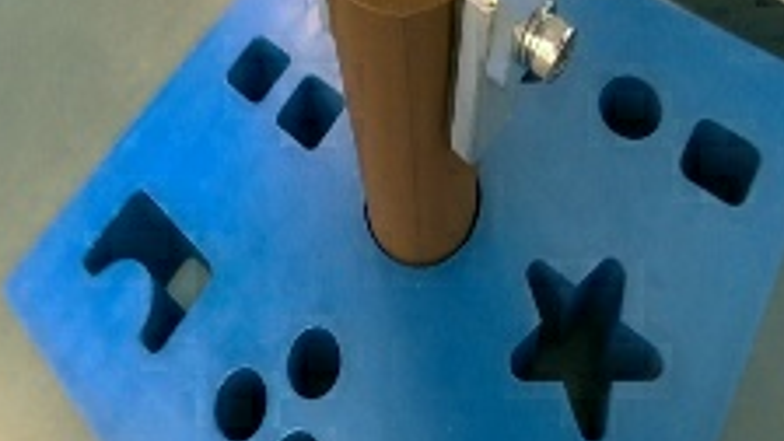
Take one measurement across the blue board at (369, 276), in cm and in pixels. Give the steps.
True size: about 24.0 cm
Edges: (94, 175), (727, 409)
Size in pixels = sqrt((727 - 94)^2 + (409 - 175)^2) = 675 px
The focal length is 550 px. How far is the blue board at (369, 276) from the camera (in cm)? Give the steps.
Depth = focal length * true size / size in pixels = 550 * 24.0 / 675 = 19.6 cm
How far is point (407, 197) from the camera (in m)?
0.158
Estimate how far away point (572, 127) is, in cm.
20.5
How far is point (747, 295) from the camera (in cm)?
17.2
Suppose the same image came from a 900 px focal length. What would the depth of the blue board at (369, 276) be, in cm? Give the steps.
Depth = focal length * true size / size in pixels = 900 * 24.0 / 675 = 32.0 cm
